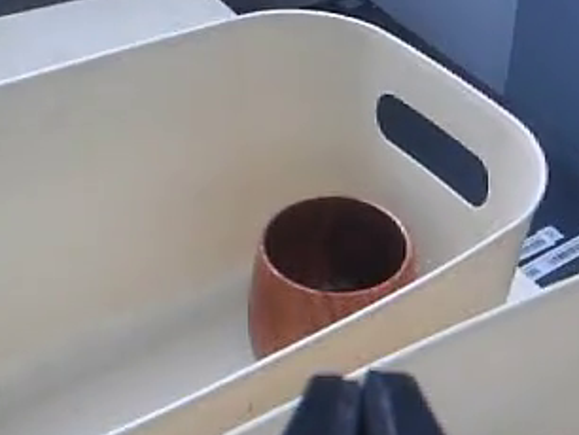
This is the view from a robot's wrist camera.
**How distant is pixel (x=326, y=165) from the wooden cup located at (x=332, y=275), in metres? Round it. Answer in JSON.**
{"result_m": 0.06}

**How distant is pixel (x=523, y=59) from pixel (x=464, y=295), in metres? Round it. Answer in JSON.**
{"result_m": 0.76}

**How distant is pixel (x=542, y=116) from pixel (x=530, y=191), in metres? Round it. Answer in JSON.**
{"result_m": 0.71}

